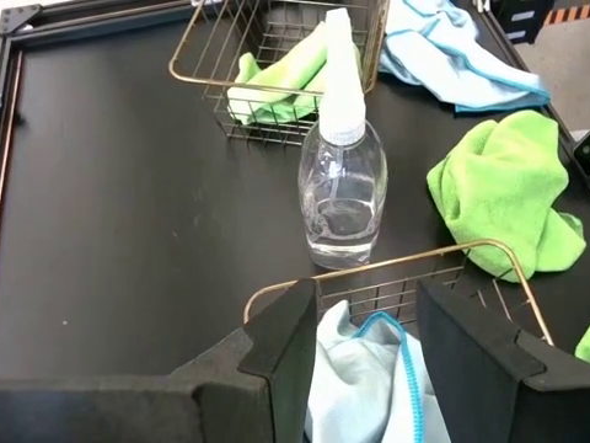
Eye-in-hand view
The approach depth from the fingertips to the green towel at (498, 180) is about 30 cm.
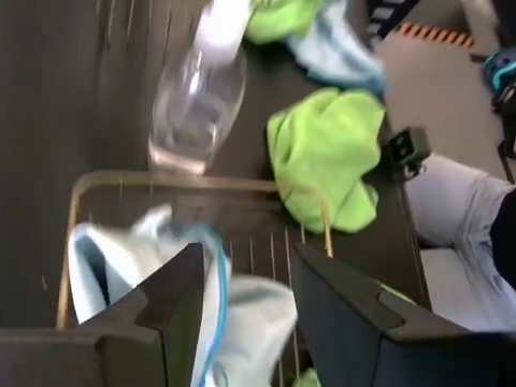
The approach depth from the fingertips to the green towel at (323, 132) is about 31 cm.
